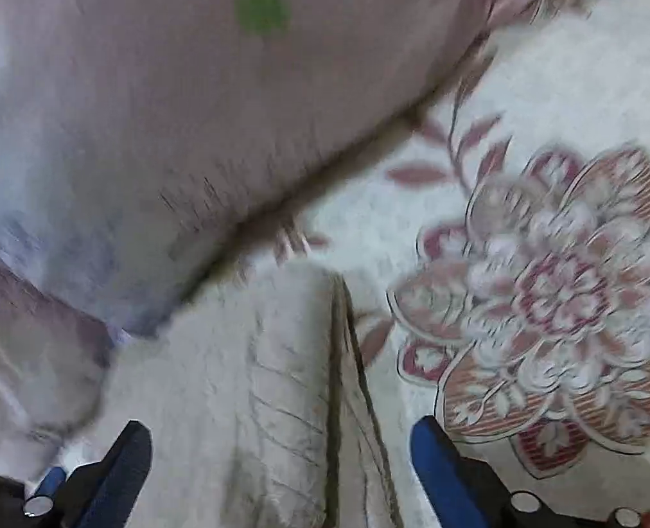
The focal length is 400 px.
- camera to pixel 122,379 distance pls
- 12 inches
- What distance is pixel 142,260 from the camera at?
- 9 inches
- Work out how much farther pixel 406,220 lies from the camera than pixel 580,507 does.
- 4 inches
- What's the distance between pixel 494,47 and pixel 406,220?
- 5 inches
- I'd like to know which is nearer the camera: pixel 548,503 or pixel 494,47.
- Pixel 548,503
- Could you work out the distance between pixel 288,38 and pixel 548,503?
- 9 inches
- How far off is pixel 142,260 from pixel 122,379?
- 6 inches
- I want to know how far pixel 288,38 is from the camera.
- 7 inches
